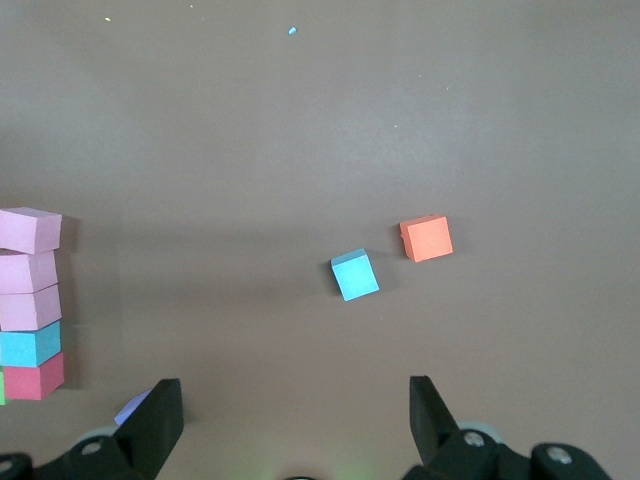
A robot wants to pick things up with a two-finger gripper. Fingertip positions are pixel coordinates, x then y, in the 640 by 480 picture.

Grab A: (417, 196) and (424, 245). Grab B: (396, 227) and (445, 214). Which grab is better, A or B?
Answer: B

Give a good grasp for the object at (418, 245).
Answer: [[417, 211], [428, 261]]

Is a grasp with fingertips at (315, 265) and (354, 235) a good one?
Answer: No

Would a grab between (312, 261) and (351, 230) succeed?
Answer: No

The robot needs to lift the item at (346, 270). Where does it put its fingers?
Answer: [[332, 280], [376, 265]]

